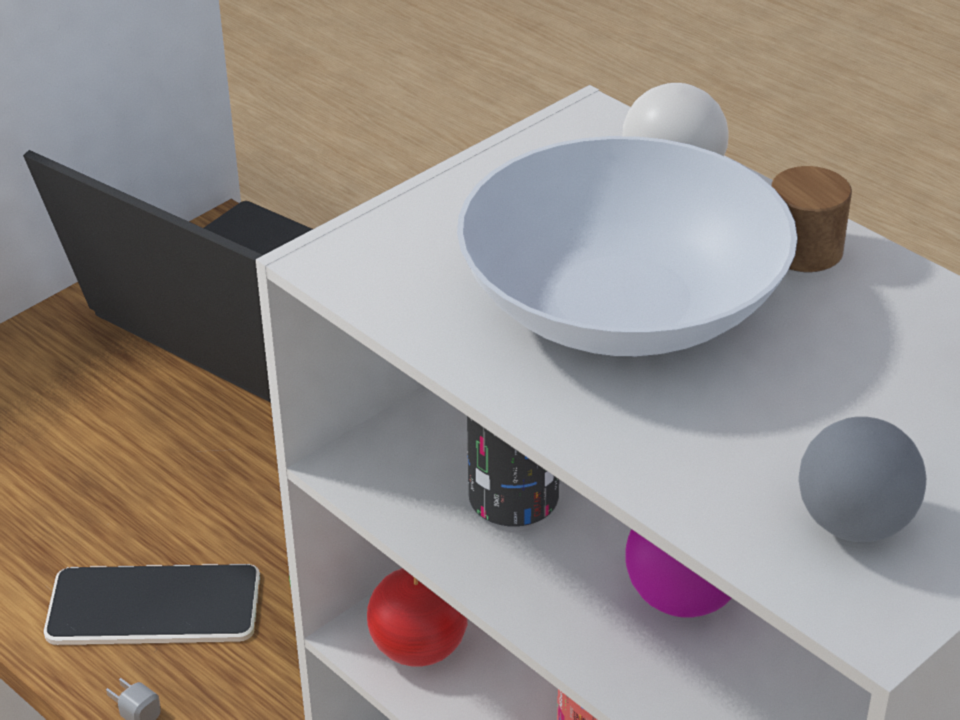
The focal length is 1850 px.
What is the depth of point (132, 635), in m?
1.41
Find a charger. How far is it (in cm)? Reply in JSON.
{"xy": [137, 702], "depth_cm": 133.7}
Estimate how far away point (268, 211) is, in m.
1.84
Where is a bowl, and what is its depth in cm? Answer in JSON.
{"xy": [626, 243], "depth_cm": 101.8}
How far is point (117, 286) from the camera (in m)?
1.65
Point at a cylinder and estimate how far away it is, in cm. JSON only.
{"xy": [816, 214], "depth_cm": 97.9}
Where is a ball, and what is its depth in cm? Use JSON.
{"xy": [862, 479], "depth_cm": 80.7}
